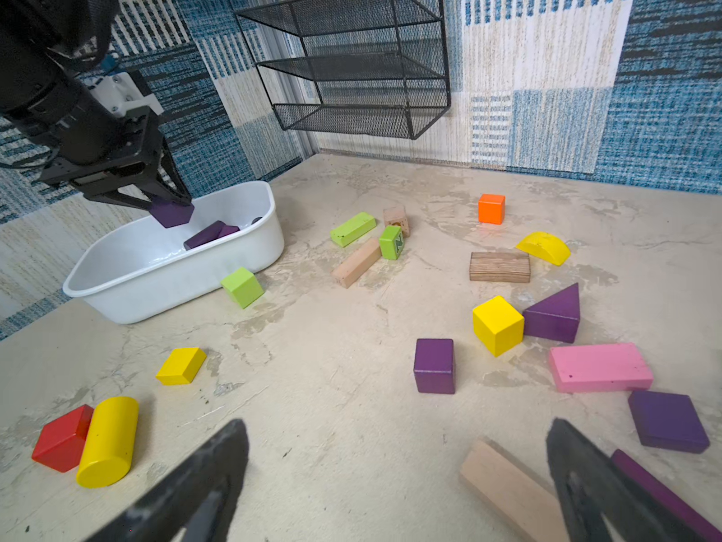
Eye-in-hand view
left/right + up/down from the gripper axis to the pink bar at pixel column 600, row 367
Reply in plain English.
The alignment correction needed for the pink bar at pixel column 600, row 367 in gripper coordinates is 14.6cm to the right and 7.1cm down.

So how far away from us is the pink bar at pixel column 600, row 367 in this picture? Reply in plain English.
The camera is separated from the pink bar at pixel column 600, row 367 by 22.1cm.

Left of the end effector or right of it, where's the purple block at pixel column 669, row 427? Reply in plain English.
Horizontally, the purple block at pixel column 669, row 427 is offset from the gripper to the right.

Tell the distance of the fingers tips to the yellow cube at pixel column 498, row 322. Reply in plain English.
The distance from the fingertips to the yellow cube at pixel column 498, row 322 is 17.3cm.

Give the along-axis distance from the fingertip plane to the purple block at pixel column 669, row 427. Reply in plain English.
Depth-wise, along the approach, the purple block at pixel column 669, row 427 lies in front of the fingers by 6.6cm.

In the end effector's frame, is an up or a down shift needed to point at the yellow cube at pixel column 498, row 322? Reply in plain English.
In the gripper frame, the vertical direction toward the yellow cube at pixel column 498, row 322 is down.

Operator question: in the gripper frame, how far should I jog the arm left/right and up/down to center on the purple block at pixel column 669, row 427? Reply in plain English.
To line the gripper up with the purple block at pixel column 669, row 427 in its own frame, it should move 16.6cm to the right and 7.8cm down.

